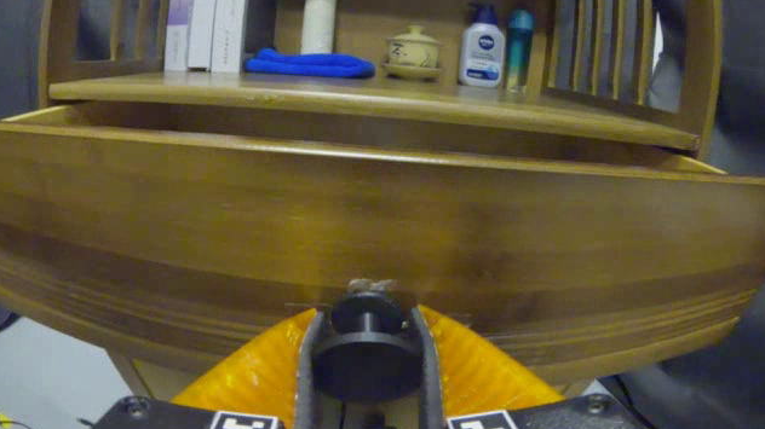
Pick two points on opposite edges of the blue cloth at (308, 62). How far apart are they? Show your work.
Real span ≈ 14.5 cm
Edge pixels: (250, 59), (373, 67)
Apparent span = √((373 − 250)² + (67 − 59)²) = 123 px
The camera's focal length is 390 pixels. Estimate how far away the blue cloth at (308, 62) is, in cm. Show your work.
Distance from the camera = focal length × real span ÷ apparent span = 390 × 14.5 ÷ 123 = 46.0 cm
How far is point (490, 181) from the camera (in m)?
0.131
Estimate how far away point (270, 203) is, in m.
0.131
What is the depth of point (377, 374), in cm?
10.0
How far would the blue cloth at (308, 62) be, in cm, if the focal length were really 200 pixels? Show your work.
Distance from the camera = focal length × real span ÷ apparent span = 200 × 14.5 ÷ 123 = 23.6 cm
